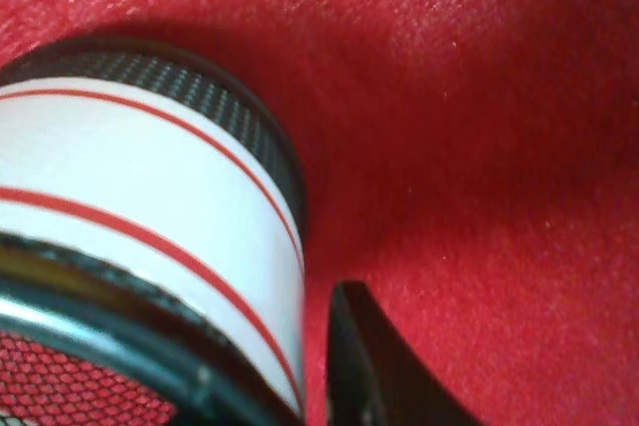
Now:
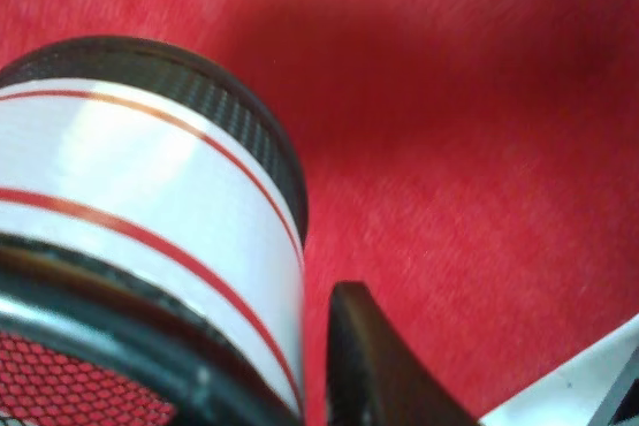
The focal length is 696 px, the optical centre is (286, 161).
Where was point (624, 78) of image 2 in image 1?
out of view
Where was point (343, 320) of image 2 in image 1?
on the gripper
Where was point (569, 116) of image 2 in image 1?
out of view
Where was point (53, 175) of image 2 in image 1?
moved
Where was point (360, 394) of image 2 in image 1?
on the gripper
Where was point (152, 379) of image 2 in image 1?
on the gripper
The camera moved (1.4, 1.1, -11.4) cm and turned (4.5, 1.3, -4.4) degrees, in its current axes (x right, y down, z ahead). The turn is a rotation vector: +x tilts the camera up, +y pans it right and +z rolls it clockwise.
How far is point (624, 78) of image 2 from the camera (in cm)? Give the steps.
Same point in image 1: out of view, so can't triangulate
Depth ~ 29.8 cm
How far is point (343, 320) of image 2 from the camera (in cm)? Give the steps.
Same point in image 1: it moves with the camera, so can't triangulate
Depth ~ 10.5 cm
